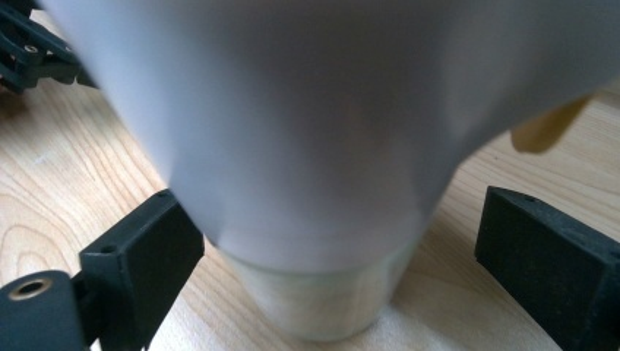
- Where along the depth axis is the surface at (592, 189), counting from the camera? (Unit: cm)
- 11 centimetres
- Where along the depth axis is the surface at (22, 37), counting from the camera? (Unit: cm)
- 12 centimetres
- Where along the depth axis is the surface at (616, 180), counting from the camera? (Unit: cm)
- 11 centimetres
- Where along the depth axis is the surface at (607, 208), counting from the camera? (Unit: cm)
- 10 centimetres
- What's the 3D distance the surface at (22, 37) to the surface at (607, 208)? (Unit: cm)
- 22 centimetres
